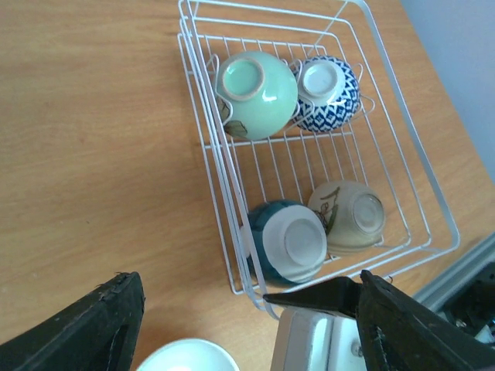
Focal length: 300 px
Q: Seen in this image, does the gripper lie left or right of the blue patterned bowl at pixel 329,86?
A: left
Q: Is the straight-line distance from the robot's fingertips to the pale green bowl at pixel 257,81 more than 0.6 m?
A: no
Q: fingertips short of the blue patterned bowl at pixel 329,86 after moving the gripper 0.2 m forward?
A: yes
